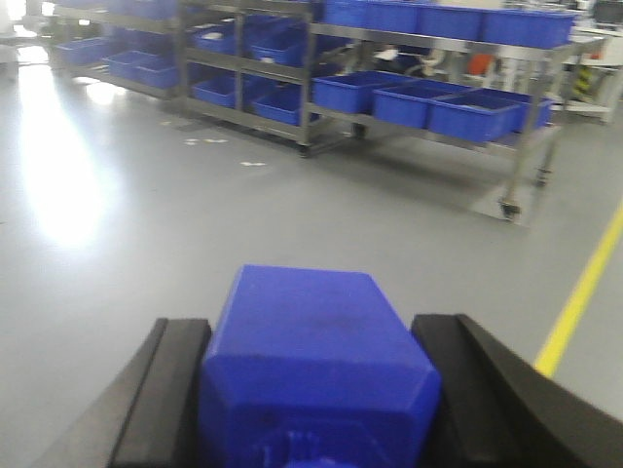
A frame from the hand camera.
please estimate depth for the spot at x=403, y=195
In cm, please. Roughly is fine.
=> Roughly 278 cm.
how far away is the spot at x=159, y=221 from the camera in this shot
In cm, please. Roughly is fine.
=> Roughly 230 cm.
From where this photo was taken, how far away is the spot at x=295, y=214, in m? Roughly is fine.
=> Roughly 2.50 m.
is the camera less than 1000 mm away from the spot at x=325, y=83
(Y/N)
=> N.
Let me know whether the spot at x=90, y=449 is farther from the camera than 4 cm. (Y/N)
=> Y.
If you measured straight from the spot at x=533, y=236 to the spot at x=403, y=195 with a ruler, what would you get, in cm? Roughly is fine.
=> Roughly 73 cm.
